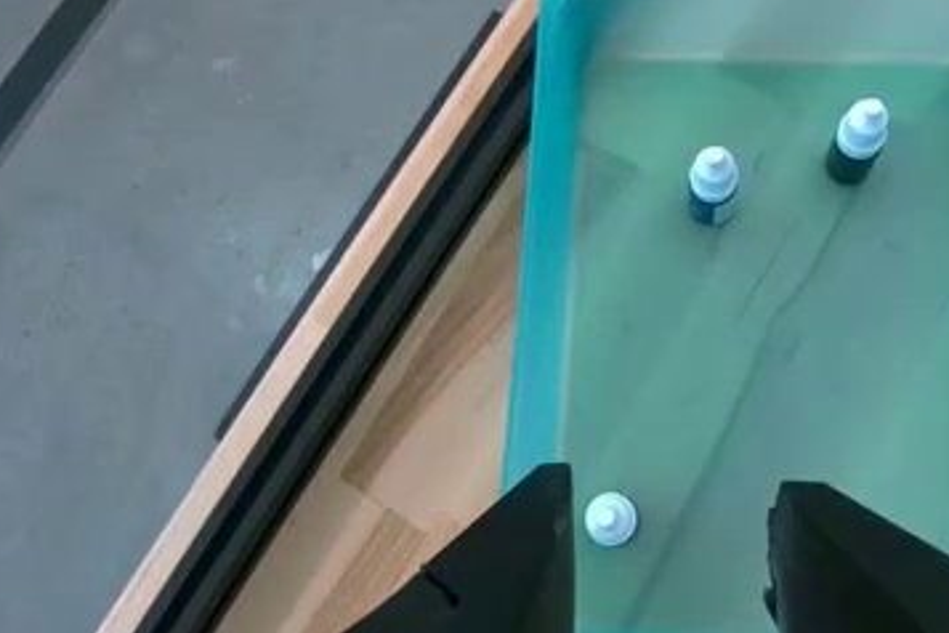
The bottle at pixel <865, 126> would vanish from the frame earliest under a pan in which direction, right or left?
left

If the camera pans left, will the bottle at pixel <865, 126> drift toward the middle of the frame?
no

